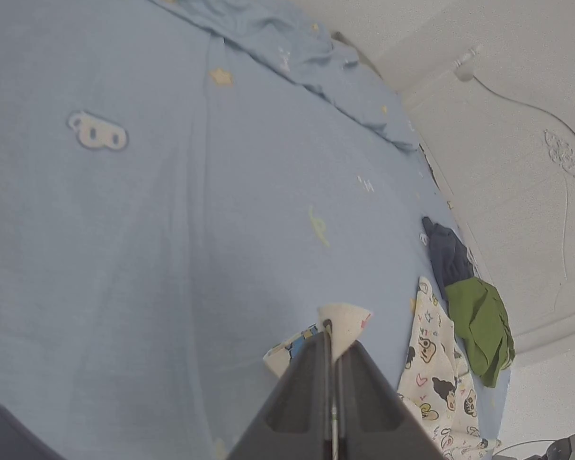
Q1. Tell me which of the surface at (118, 230) and the surface at (459, 283) sits nearer to the lens.
A1. That would be the surface at (118, 230).

Q2. how about the surface at (404, 235), is it farther than 0.37 m from the camera
A2. Yes.

Q3. What's the distance to the surface at (534, 374) from the camera position (meters)? Round it.
A3. Estimated at 0.58 m.

Q4. Range to the surface at (262, 18) (meters)? Round it.
A4. I'd estimate 0.36 m.

Q5. Say which is nearer to the lens: the surface at (227, 75) or the surface at (396, 45).
A5. The surface at (227, 75), I think.

Q6. Using depth, how far is the surface at (118, 230) from the surface at (262, 18) (meters)? Round it.
A6. Straight line: 0.43 m.

